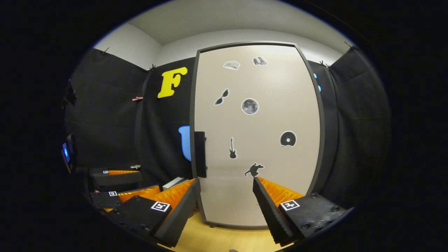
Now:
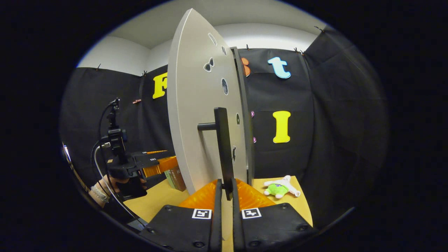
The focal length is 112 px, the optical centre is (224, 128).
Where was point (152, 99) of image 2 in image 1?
[156, 99]
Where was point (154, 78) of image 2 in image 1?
[163, 74]
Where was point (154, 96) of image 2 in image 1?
[159, 95]
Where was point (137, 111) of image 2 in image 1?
[136, 110]
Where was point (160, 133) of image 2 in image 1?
[161, 139]
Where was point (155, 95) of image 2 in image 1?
[161, 94]
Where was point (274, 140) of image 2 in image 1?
hidden
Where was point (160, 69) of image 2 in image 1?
[171, 65]
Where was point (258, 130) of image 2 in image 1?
hidden
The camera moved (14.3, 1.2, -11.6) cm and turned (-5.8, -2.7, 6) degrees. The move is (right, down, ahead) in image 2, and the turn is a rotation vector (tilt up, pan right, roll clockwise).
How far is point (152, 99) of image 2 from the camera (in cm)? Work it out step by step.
In image 1: (156, 99)
Lens distortion: too large to triangulate
Depth by eye ≈ 89.3 cm
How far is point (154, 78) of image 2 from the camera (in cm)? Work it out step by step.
In image 1: (163, 74)
Lens distortion: too large to triangulate
Depth by eye ≈ 87.4 cm
